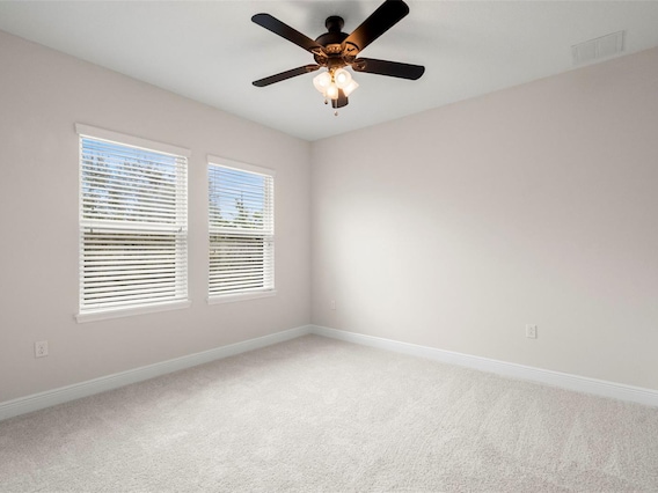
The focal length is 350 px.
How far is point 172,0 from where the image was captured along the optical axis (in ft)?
7.23

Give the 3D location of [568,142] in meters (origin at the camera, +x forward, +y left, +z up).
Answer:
(2.97, -2.05, 0.89)

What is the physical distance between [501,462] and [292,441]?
122cm

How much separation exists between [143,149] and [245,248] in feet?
4.87

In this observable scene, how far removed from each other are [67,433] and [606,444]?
340cm

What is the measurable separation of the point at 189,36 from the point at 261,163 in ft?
6.00

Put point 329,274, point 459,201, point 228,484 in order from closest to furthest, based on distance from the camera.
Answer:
point 228,484 → point 459,201 → point 329,274

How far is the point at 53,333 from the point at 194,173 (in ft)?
6.03

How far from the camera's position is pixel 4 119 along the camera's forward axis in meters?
2.54

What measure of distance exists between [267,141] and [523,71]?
2.82m

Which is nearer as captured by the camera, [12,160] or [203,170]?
[12,160]

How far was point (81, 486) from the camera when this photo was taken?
180 cm

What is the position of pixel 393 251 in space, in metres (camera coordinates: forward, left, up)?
(4.13, -0.76, -0.06)

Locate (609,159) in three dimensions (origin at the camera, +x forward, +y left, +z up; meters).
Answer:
(2.78, -2.25, 0.70)

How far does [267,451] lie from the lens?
2092 millimetres

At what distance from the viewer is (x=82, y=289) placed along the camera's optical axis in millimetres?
2898

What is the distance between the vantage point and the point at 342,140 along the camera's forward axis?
463 centimetres

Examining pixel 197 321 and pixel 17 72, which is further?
pixel 197 321

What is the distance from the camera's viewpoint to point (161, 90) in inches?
134

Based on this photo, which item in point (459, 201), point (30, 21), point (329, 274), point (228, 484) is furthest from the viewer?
point (329, 274)

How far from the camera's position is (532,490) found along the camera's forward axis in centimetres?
174

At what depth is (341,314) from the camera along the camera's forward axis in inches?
183

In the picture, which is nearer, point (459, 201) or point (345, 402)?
point (345, 402)
